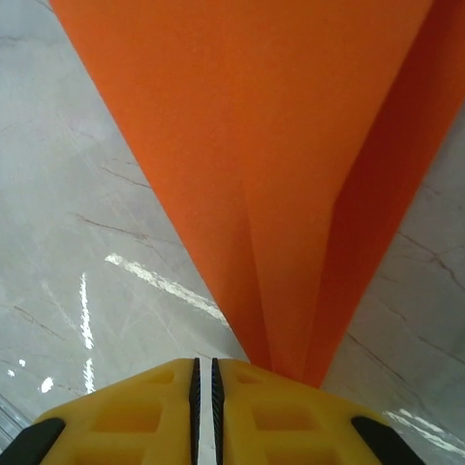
Operator: How much should the hand move in the plane at right angles to the fingers to point right at the orange paper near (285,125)? (Unit: centimetres)
Robot: 1.3 cm to the right; 6.1 cm up.
